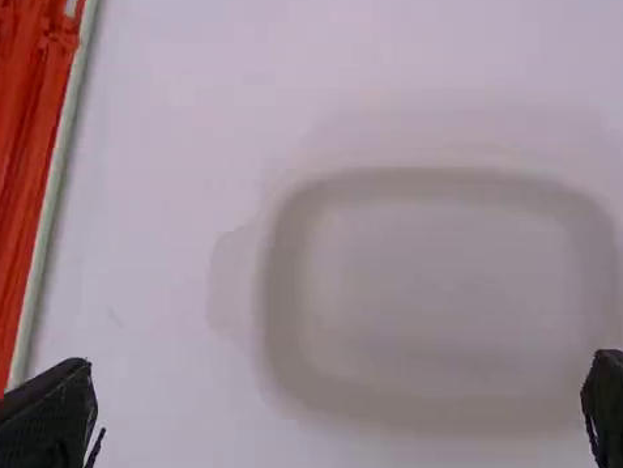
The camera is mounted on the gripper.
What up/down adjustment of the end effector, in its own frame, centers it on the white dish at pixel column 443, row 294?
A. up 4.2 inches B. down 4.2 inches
B
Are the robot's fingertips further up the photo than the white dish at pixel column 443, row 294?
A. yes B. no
B
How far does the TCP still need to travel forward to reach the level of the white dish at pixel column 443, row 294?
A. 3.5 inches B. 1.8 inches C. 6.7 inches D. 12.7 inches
C
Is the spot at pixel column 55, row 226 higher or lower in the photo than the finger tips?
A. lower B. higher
B
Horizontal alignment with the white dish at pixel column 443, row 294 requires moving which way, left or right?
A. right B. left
A
